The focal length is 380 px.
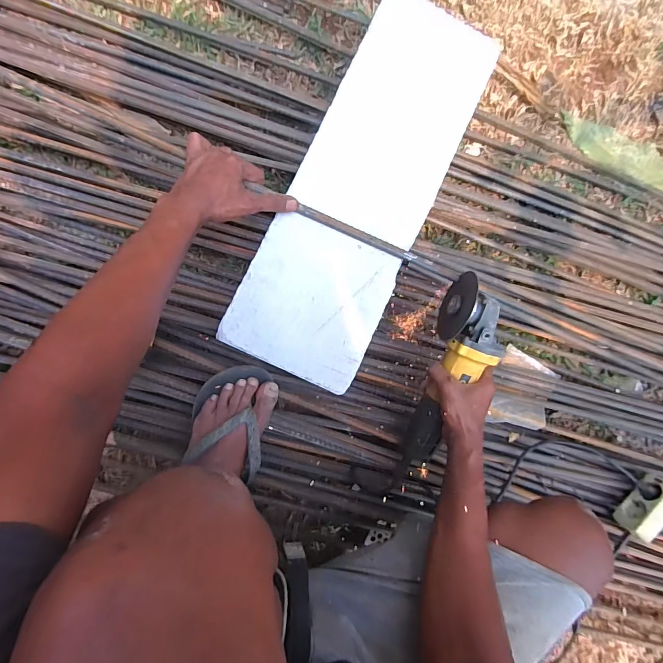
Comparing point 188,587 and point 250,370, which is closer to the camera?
point 188,587

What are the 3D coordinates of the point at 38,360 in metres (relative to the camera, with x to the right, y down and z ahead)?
(-0.199, 0.020, 0.252)

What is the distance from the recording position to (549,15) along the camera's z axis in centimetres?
76.9

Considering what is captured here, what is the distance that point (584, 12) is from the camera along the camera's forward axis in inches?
30.87

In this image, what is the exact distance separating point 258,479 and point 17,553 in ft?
1.828

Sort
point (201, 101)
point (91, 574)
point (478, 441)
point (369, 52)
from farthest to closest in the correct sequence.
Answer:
1. point (201, 101)
2. point (369, 52)
3. point (478, 441)
4. point (91, 574)

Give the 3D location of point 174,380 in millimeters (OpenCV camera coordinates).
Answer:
(-245, 76, 584)

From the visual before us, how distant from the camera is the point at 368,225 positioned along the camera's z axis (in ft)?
1.887

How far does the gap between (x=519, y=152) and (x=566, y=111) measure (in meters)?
0.136

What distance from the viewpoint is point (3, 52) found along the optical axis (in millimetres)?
563

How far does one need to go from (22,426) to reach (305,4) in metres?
0.859

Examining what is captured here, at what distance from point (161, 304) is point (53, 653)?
0.274 metres

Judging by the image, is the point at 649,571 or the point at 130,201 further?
the point at 649,571

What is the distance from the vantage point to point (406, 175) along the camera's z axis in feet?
1.923

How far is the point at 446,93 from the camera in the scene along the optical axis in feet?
1.958

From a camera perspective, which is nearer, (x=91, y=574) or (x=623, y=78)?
(x=91, y=574)

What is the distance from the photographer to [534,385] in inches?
29.29

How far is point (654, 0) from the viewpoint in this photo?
32.08 inches

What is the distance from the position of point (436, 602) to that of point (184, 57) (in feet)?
2.912

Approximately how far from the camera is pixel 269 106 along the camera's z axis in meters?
0.706

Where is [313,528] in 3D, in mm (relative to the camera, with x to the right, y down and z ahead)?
(-37, 384, 751)

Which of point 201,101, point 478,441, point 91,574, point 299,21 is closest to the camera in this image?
point 91,574

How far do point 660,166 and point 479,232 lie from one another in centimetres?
43.1
